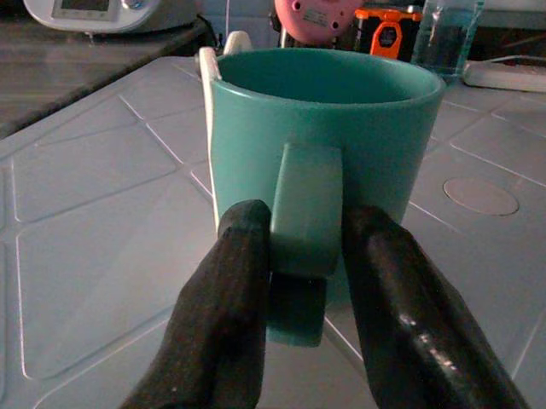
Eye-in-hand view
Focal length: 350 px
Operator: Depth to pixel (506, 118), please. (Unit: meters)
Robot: About 0.370 m.
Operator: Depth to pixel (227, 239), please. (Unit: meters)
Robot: About 0.078 m.
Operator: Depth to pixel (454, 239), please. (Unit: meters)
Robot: About 0.195 m.
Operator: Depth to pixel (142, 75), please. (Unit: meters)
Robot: About 0.463 m.
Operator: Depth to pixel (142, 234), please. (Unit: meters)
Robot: About 0.187 m.
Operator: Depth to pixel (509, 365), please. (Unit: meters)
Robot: About 0.133 m.
